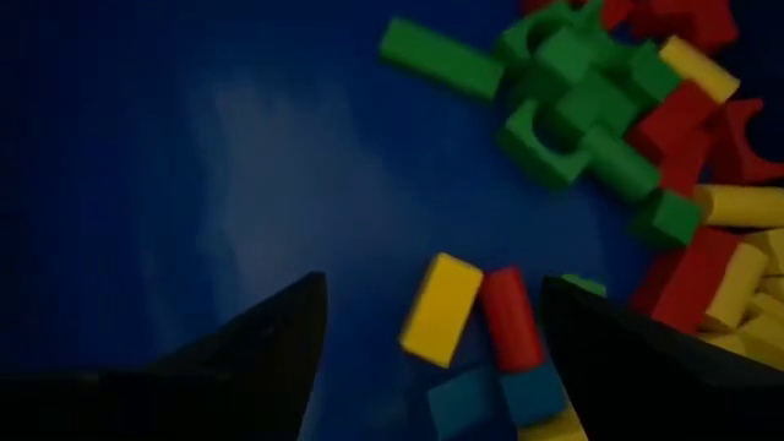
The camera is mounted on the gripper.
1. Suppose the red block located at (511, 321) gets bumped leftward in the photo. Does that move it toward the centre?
Yes.
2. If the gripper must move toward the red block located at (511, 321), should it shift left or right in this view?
Right.
